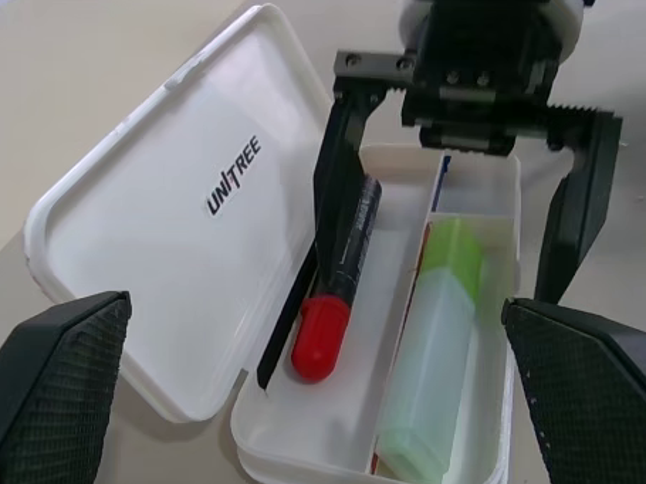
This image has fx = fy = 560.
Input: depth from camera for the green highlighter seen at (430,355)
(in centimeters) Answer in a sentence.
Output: The green highlighter seen at (430,355) appears at a camera distance of 19.8 centimeters.
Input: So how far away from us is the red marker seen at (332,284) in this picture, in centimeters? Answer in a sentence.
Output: The range from the camera to the red marker seen at (332,284) is 22.8 centimeters.
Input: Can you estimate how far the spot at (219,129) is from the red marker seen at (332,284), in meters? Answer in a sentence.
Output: The actual distance between the red marker seen at (332,284) and the spot at (219,129) is close to 0.077 meters.
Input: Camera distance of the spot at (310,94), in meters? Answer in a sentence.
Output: The range from the camera to the spot at (310,94) is 0.286 meters.
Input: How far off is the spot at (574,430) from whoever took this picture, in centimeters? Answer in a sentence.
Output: From where the picture was taken, the spot at (574,430) is about 8.1 centimeters away.
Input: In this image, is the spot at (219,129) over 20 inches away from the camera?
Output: No
